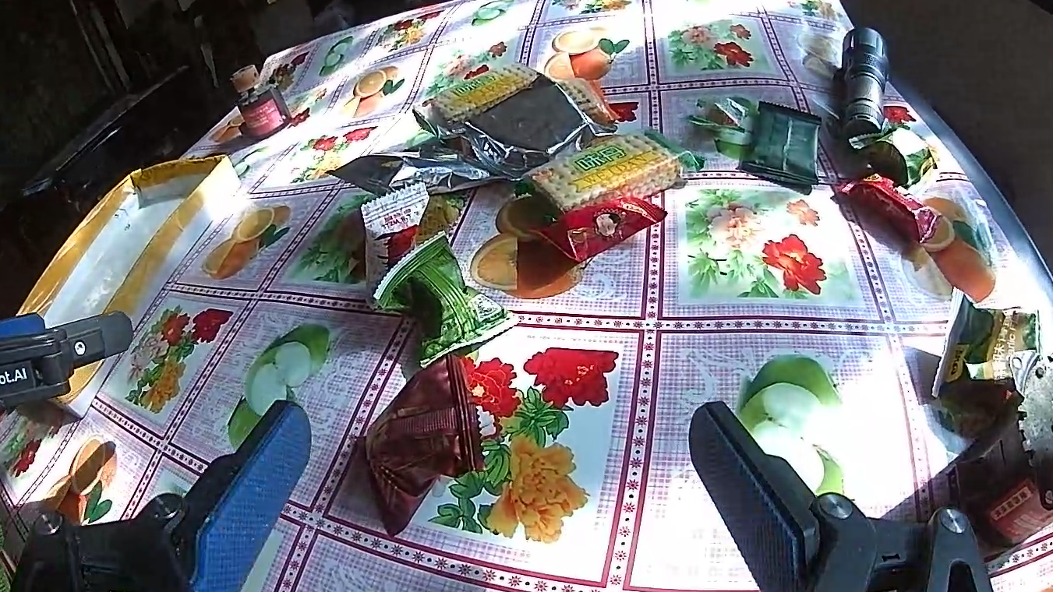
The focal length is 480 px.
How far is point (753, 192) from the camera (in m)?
0.261
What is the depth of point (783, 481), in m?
0.071
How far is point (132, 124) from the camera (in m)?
1.429
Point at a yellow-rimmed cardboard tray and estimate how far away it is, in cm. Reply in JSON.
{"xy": [134, 237], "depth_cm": 42.2}
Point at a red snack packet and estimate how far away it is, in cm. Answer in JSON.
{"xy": [424, 438], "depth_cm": 15.2}
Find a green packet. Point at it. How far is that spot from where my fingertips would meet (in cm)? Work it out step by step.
Where the fingertips would meet: at (503, 399), depth: about 12.9 cm
Green packet: at (458, 318), depth: about 22.0 cm
Forward = object depth - fingertip depth = 22.0 - 12.9 = 9.1 cm
Right of the fingertips: about -2.0 cm
Down from the fingertips: about -1.3 cm
Straight-line distance = sqrt(forward^2 + right^2 + down^2) = sqrt(9.1^2 + (-2.0)^2 + (-1.3)^2) = 9.4 cm
